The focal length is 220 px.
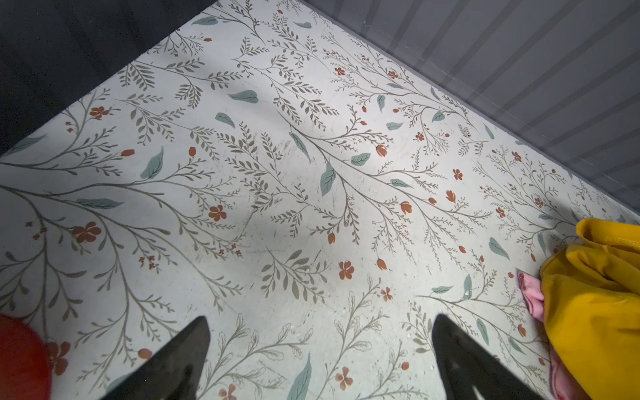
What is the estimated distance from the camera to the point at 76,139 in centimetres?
18.9

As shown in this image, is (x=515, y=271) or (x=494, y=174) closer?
(x=515, y=271)

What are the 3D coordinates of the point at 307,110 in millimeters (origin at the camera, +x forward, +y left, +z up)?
(275, 16, 102)

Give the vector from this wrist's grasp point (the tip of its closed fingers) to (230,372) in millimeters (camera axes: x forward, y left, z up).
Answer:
(68, 64, -65)

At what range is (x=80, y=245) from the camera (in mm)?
164

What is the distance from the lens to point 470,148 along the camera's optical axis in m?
0.338

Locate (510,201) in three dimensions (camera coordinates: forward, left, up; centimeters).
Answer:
(32.0, -27.1, -0.1)

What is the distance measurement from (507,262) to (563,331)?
73 millimetres

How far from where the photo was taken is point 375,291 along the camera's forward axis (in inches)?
8.45

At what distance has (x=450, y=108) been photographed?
36.3cm

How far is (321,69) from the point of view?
1.019 ft

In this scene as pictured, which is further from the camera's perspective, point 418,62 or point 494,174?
point 418,62

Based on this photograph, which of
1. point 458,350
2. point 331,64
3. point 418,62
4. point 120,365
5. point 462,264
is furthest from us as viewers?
point 418,62

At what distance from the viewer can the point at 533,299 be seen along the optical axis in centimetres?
25.5

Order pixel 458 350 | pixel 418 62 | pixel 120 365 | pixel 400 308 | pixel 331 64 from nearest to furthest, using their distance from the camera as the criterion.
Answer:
pixel 458 350, pixel 120 365, pixel 400 308, pixel 331 64, pixel 418 62

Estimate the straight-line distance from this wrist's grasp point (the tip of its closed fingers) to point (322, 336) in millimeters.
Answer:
108

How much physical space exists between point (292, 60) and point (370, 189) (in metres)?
0.194

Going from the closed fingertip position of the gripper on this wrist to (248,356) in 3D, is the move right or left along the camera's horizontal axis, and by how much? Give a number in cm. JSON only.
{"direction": "left", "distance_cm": 5.3}

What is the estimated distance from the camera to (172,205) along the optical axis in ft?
0.630

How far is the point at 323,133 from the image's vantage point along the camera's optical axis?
268 mm

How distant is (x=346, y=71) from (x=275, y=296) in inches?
11.58

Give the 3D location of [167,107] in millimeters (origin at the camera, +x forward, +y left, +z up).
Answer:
(224, 152, 87)

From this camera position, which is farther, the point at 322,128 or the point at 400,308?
the point at 322,128

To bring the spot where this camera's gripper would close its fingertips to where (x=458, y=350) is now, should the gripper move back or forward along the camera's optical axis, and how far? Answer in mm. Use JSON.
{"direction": "back", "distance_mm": 17}

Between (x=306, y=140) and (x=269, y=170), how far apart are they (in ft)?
0.191

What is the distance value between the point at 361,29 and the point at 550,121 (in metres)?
0.362

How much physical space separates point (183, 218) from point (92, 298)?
73mm
